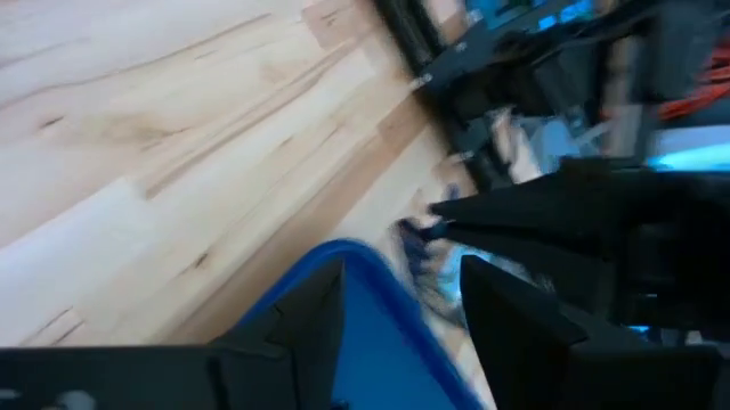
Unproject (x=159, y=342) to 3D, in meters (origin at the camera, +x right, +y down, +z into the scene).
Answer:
(-0.134, 0.086, 0.234)

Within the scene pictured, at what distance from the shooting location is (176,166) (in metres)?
0.257

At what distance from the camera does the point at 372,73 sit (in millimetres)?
408

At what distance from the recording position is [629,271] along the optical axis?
159mm

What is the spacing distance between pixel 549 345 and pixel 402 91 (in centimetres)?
40.8

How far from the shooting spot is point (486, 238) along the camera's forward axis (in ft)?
0.575

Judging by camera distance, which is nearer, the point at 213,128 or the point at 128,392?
the point at 128,392

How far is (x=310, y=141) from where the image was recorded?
0.337m

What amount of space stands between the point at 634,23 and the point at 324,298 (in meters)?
0.369

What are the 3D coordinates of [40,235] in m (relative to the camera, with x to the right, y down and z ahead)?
(-0.184, 0.015, 0.204)

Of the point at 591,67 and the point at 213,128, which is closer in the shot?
the point at 213,128

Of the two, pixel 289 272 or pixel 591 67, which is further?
pixel 591 67

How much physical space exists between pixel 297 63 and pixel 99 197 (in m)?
0.199

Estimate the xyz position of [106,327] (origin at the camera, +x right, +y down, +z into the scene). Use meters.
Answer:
(-0.156, 0.071, 0.218)

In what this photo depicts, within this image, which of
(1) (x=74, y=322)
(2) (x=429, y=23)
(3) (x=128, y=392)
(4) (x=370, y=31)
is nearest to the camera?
(3) (x=128, y=392)

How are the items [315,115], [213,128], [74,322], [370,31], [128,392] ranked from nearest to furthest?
[128,392]
[74,322]
[213,128]
[315,115]
[370,31]

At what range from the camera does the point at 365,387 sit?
13.15 inches

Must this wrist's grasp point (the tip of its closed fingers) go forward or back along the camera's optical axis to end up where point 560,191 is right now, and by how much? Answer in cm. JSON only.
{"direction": "forward", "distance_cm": 5.3}

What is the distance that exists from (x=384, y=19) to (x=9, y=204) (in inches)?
15.27

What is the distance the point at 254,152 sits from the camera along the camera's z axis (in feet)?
0.981

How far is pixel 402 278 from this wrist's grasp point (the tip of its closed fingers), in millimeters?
285

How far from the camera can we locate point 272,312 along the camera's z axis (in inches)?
2.78

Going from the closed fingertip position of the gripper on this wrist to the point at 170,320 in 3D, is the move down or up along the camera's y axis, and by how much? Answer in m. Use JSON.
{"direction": "down", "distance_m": 0.054}

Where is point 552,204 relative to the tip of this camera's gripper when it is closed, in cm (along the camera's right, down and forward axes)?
(7.1, -2.1, 5.3)

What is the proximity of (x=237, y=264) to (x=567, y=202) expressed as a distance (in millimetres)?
222

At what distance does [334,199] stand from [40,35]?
228mm

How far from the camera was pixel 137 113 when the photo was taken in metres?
0.246
